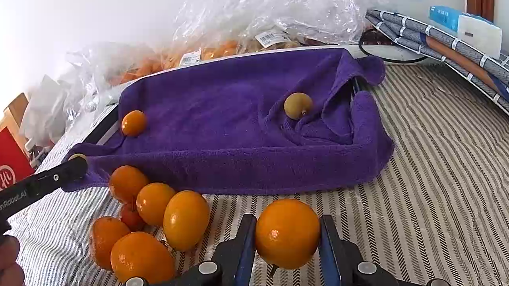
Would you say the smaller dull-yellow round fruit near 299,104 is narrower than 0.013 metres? No.
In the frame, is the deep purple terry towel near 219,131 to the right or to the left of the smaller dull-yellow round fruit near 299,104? left
